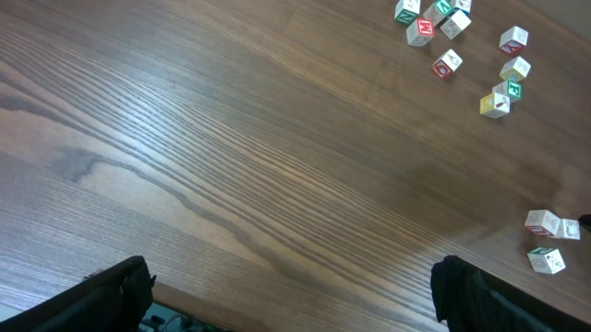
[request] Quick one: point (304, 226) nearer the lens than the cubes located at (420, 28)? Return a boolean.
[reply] true
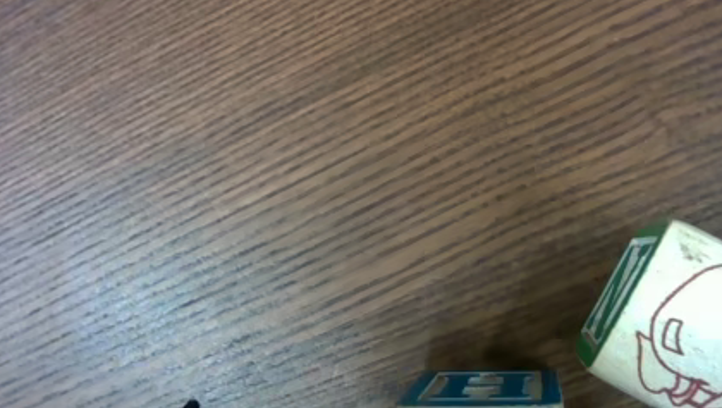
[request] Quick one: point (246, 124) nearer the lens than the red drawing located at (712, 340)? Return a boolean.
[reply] false
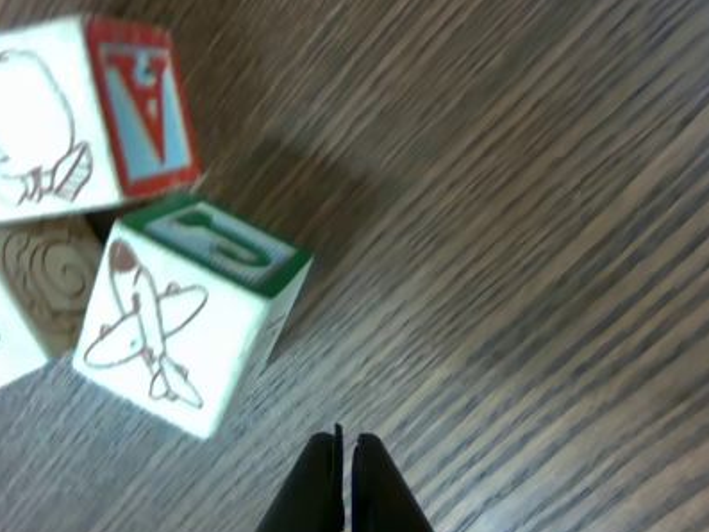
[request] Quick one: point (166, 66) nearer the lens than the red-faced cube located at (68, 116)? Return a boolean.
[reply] false
